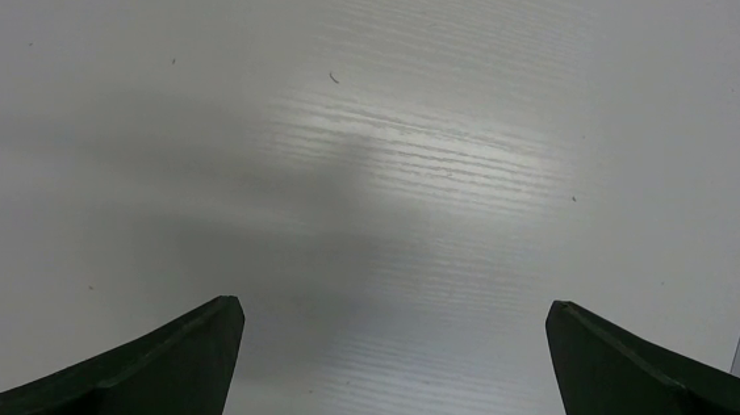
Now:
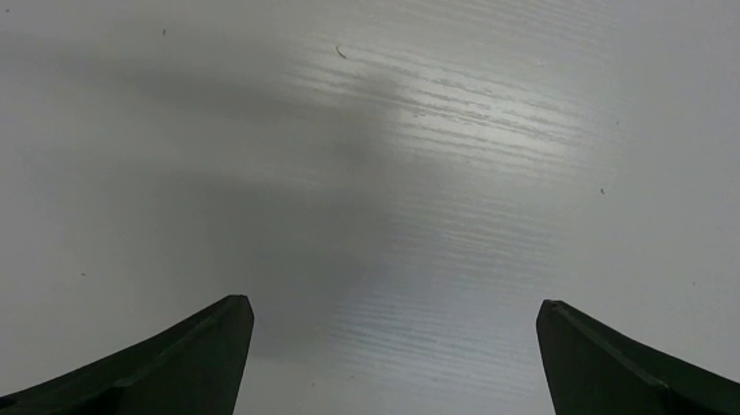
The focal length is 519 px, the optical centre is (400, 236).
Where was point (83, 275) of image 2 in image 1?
[88, 289]
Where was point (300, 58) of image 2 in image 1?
[296, 84]
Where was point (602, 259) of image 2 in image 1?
[578, 264]
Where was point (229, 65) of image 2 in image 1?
[231, 90]
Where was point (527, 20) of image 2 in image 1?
[499, 48]
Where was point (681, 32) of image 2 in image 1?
[635, 57]
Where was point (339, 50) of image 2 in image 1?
[332, 76]
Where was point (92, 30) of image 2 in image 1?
[106, 61]
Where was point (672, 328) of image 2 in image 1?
[646, 329]
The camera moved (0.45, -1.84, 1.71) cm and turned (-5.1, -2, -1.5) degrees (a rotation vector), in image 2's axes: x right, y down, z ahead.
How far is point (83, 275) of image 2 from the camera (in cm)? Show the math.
Match in image 1: (88, 289)
Lens distortion: small
Without the rotation = (88, 289) rotated by (5.1, 2, 1.5) degrees = (113, 234)
Parallax in y = 234 - 275 = -41 px
Pixels from centre = 234 - 236 = -2 px
Depth = (focal length * move down - pixels from centre * move ahead) / parallax = (519 * (-1.84) - (-2) * 1.71) / (-41) = (-954.96 - (-3.42)) / (-41) = -951.54 / (-41) = 23.2 cm
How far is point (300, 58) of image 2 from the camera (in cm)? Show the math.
Match in image 1: (296, 84)
Lens distortion: small
Without the rotation = (296, 84) rotated by (5.1, 2, 1.5) degrees = (317, 31)
Parallax in y = 31 - 58 = -27 px
Pixels from centre = 31 - 236 = -205 px
Depth = (focal length * move down - pixels from centre * move ahead) / parallax = (519 * (-1.84) - (-205) * 1.71) / (-27) = (-954.96 - (-350.55)) / (-27) = -604.41 / (-27) = 22.4 cm
